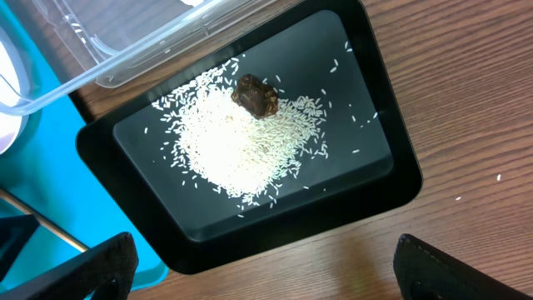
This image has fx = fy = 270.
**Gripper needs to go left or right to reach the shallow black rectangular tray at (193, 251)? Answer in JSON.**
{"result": "left"}

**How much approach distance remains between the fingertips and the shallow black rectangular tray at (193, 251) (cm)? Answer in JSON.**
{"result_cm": 16.8}

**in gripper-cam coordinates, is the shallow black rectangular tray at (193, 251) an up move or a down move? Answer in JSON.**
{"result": "down"}

